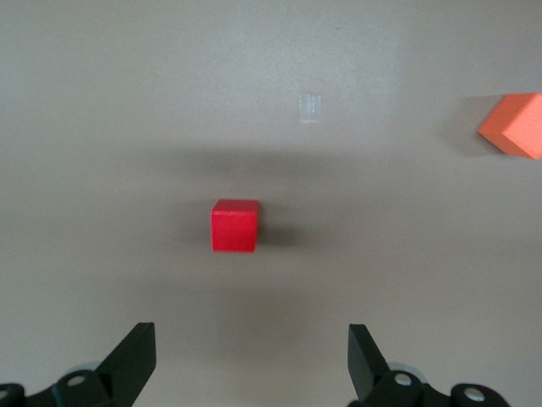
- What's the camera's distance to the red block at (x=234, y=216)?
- That's 14.1 inches.
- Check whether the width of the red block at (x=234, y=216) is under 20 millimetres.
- No.
